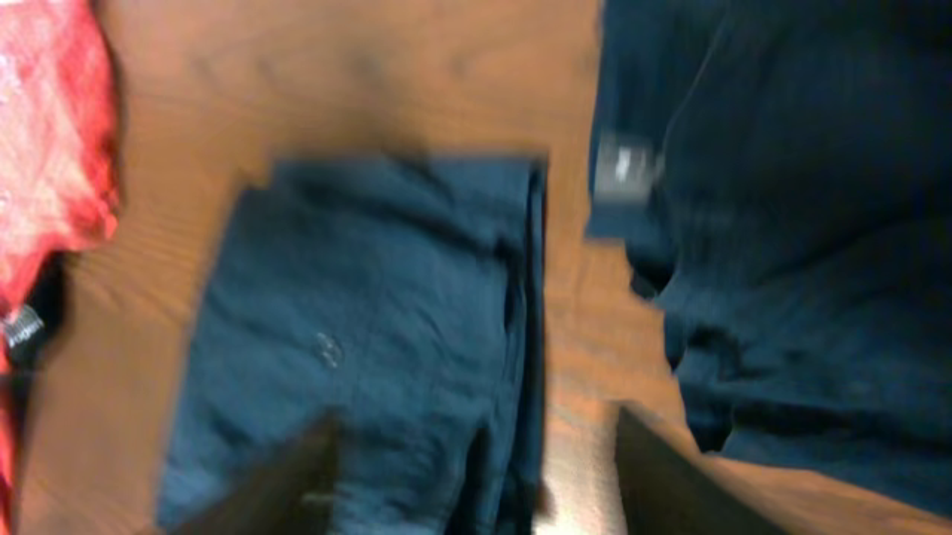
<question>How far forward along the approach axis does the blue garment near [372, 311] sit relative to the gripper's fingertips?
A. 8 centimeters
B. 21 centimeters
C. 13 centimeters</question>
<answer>B</answer>
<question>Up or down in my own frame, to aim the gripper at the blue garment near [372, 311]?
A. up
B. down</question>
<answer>B</answer>
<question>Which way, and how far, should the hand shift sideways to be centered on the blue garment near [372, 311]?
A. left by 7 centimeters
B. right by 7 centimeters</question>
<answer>A</answer>
